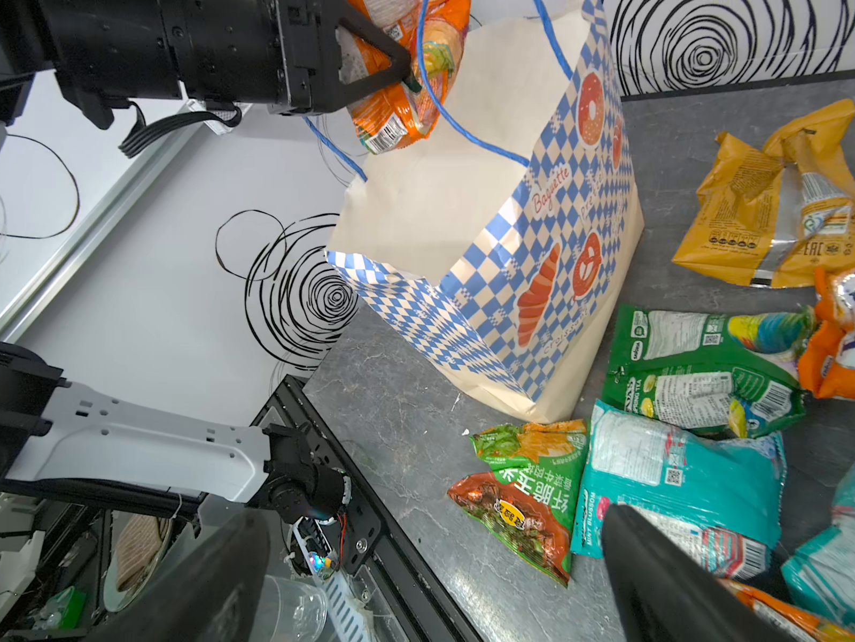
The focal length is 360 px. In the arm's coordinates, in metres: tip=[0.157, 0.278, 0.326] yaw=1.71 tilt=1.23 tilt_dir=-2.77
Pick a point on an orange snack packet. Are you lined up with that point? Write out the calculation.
Orange snack packet: at (403, 113)
Where the gripper would land, going straight down: (634, 598)
Offset right in the picture ≈ -0.026 m
Offset up in the picture ≈ 0.274 m
Picture right, in the arm's axes = (cos(yaw), sin(yaw)) = (cos(1.71), sin(1.71)) = (-0.139, 0.990)
Picture up, in the arm's axes = (-sin(yaw), cos(yaw)) = (-0.990, -0.139)
Move = offset right × picture right + offset up × picture up = -0.026 × (-0.139, 0.990) + 0.274 × (-0.990, -0.139) = (-0.268, -0.064) m
New position = tip + move = (0.157, 0.278) + (-0.268, -0.064) = (-0.111, 0.214) m
Distance to move = √((-0.268)² + (-0.064)²) = 0.276 m
Lined up (within 0.02 m)? 0.276 ≥ 0.02, so no
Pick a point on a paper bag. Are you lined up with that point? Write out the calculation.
Paper bag: at (491, 244)
Where the gripper would land, going straight down: (634, 598)
Offset right in the picture ≈ 0.010 m, ignoring height (the point only appears left of the landing spot because of the viewpoint)
Offset up in the picture ≈ 0.156 m
Picture right, in the arm's axes = (cos(yaw), sin(yaw)) = (cos(1.71), sin(1.71)) = (-0.139, 0.990)
Picture up, in the arm's axes = (-sin(yaw), cos(yaw)) = (-0.990, -0.139)
Move = offset right × picture right + offset up × picture up = 0.010 × (-0.139, 0.990) + 0.156 × (-0.990, -0.139) = (-0.156, -0.012) m
New position = tip + move = (0.157, 0.278) + (-0.156, -0.012) = (0.001, 0.266) m
Distance to move = √((-0.156)² + (-0.012)²) = 0.156 m
Lined up (within 0.02 m)? 0.156 ≥ 0.02, so no
